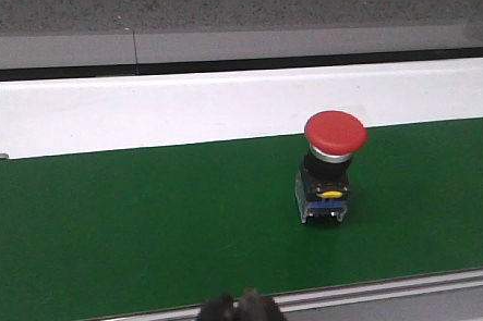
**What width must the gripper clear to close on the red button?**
Roughly 3.4 cm

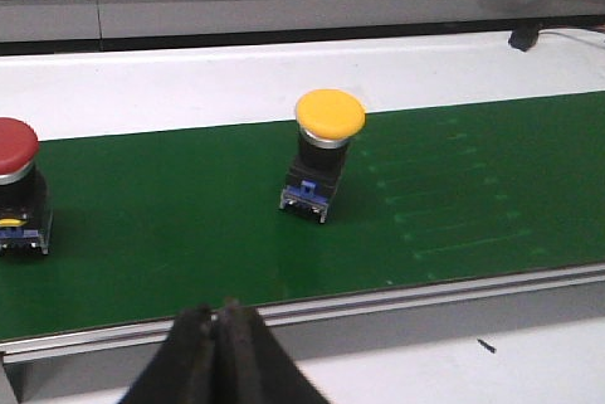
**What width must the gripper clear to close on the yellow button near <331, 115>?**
Roughly 3.6 cm

